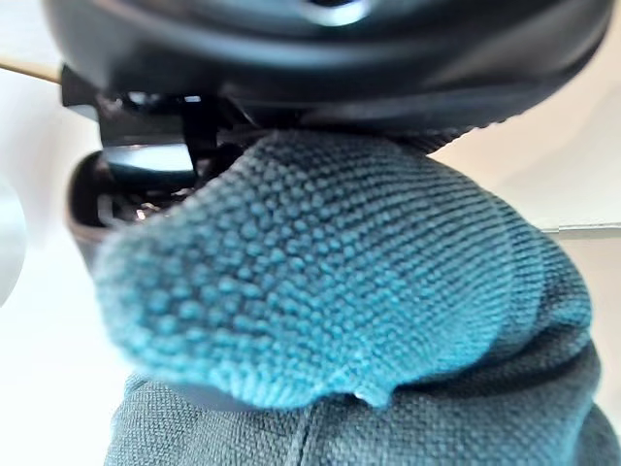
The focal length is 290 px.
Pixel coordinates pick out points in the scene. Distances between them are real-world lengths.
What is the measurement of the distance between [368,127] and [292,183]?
0.02 meters

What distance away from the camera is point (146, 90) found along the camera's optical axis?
0.173 feet

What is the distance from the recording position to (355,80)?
0.163 ft

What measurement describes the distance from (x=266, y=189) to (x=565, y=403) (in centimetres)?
7.9

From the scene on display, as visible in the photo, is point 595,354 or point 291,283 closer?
point 291,283

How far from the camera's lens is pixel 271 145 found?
0.05 metres

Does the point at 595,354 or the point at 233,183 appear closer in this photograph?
the point at 233,183

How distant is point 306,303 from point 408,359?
27 millimetres

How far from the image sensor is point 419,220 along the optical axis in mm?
58

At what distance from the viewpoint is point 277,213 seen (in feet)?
0.16

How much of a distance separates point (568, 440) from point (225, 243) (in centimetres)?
8.3

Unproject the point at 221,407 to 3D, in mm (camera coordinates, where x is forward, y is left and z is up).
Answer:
(60, 20, -35)

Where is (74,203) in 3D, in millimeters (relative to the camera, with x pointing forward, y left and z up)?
(59, 50, 7)

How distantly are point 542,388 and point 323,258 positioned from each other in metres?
0.06

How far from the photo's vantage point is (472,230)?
0.207ft

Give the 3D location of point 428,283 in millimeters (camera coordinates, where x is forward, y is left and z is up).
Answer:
(58, -22, -9)

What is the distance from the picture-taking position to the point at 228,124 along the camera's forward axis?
6.2 centimetres

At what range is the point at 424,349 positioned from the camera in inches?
2.37

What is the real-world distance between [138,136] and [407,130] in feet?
0.18

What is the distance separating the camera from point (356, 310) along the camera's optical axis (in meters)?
0.05
